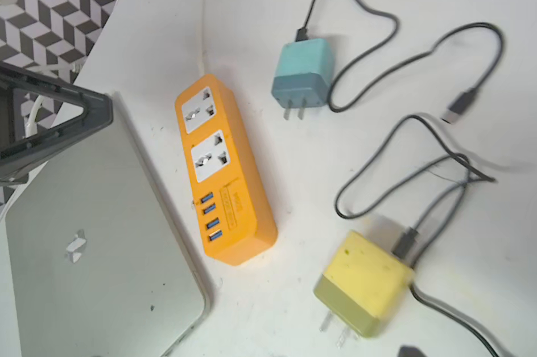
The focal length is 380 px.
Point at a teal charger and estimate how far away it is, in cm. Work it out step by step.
Location: (304, 67)
Endpoints: (275, 71), (330, 84)
Apparent size = sqrt((330 - 275)**2 + (84 - 71)**2) = 57 px
True size ~ 4.4 cm
Distance = focal length * true size / apparent size = 380 * 4.4 / 57 = 29.3 cm
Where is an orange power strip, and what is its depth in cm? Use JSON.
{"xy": [236, 221], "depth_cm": 27.4}
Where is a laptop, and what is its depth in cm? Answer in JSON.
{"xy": [111, 297], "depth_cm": 33.7}
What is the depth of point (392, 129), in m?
0.267
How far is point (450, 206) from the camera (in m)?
0.228
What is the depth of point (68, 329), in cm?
35.5
